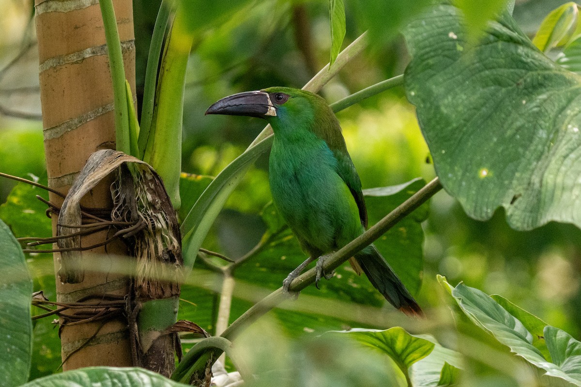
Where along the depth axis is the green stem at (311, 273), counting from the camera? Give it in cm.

81.7 centimeters

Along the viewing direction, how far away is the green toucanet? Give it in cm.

103.0 centimeters

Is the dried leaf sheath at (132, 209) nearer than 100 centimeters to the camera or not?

Yep

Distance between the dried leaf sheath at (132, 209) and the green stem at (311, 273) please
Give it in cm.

17.0 centimeters

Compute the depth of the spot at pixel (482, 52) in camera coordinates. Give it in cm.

74.3 centimeters

